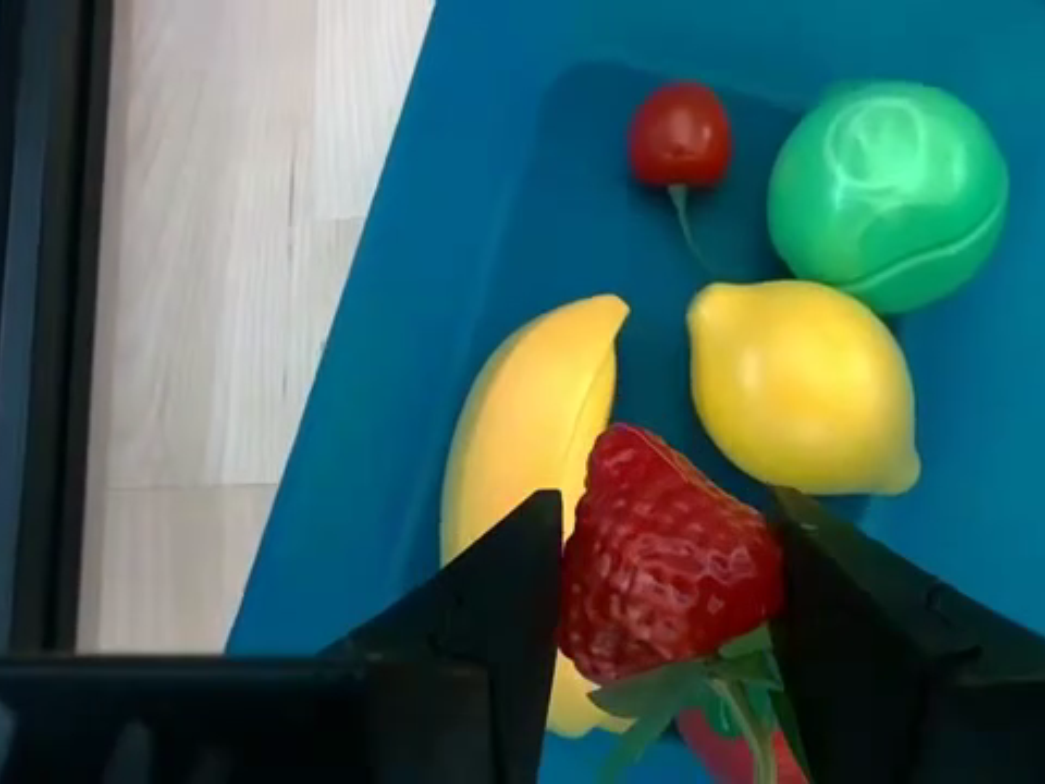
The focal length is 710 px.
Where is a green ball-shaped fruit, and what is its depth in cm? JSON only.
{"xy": [887, 194], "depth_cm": 14.0}
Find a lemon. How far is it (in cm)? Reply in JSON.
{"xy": [800, 386], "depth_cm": 13.6}
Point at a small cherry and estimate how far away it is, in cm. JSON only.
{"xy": [678, 133], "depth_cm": 16.5}
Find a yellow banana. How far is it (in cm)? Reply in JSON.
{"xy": [527, 425], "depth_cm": 14.0}
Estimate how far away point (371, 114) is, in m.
0.183
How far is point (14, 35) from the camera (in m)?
0.161
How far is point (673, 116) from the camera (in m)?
0.166
